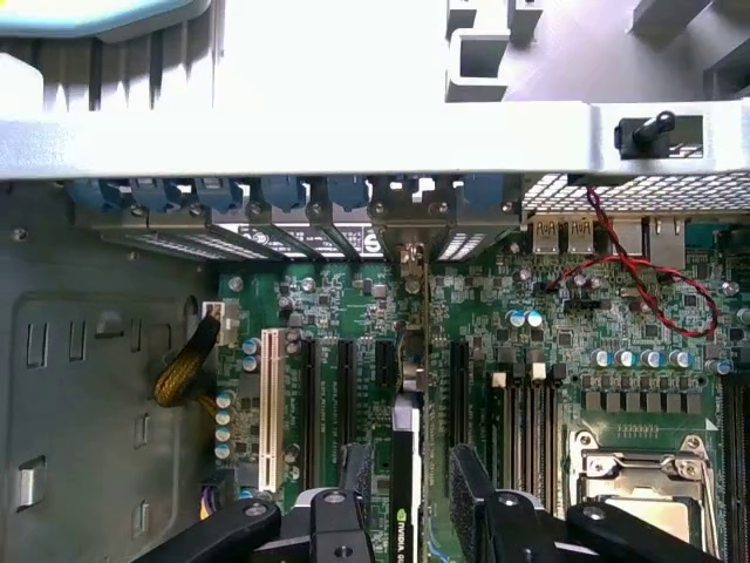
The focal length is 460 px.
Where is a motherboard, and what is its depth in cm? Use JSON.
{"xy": [579, 399], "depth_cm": 24.9}
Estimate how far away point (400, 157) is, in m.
0.108
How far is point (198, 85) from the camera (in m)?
0.288
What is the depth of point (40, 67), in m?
0.296
